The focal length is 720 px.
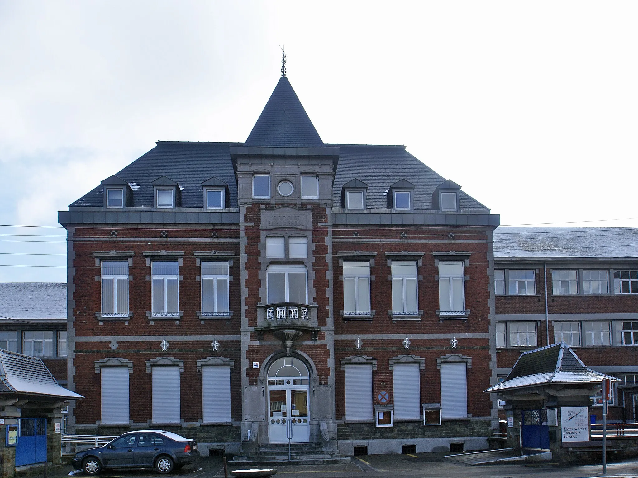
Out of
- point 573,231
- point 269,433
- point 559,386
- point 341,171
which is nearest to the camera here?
point 559,386

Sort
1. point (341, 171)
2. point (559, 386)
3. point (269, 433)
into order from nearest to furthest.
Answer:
1. point (559, 386)
2. point (269, 433)
3. point (341, 171)

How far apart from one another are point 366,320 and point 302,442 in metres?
6.17

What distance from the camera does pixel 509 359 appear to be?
40844 mm

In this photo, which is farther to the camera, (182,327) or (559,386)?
(182,327)

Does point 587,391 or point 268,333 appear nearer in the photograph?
point 587,391

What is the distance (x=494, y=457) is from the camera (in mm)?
27359

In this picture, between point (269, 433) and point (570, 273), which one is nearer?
point (269, 433)

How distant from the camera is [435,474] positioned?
936 inches

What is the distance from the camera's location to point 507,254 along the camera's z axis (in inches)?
1633

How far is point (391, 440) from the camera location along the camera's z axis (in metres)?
31.5

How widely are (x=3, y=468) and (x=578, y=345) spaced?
30.5 metres

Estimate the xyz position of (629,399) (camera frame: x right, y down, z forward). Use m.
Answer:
(17.16, 8.87, 39.81)

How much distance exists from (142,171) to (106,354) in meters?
9.19

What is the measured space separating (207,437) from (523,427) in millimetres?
13246

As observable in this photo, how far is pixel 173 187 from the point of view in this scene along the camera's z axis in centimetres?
3281

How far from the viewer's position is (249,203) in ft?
103

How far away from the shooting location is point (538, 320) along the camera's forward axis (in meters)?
41.2

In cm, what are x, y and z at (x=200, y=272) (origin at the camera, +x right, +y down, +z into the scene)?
(-534, 149, 3231)

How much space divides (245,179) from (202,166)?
520 cm

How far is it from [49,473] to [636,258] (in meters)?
32.9

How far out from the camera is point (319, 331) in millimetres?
30750

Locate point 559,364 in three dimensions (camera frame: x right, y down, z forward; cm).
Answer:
(882, 459, 2633)
